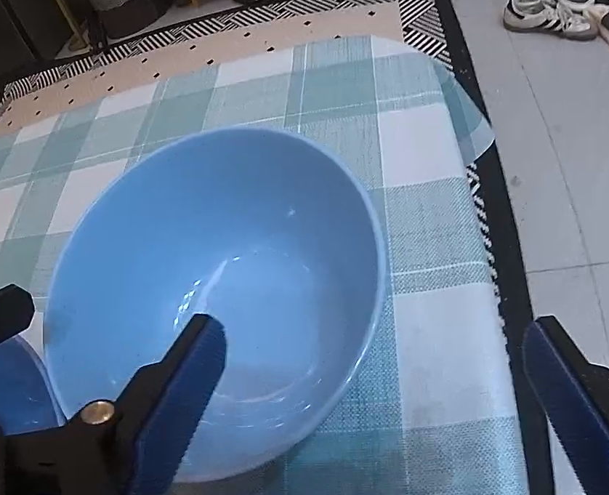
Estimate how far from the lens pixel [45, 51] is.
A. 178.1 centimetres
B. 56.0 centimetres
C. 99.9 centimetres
A.

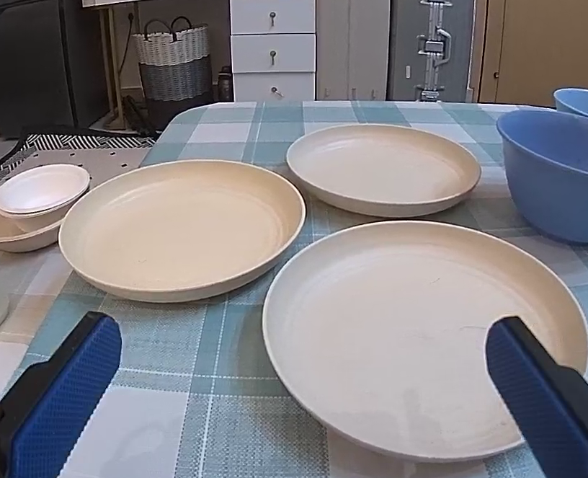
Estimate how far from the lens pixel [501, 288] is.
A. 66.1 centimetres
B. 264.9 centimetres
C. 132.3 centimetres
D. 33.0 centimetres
D.

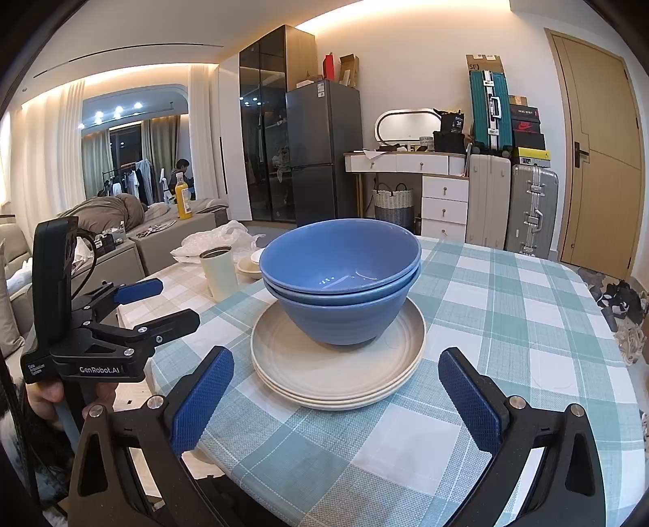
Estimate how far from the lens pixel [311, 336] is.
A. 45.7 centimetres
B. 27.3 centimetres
B.

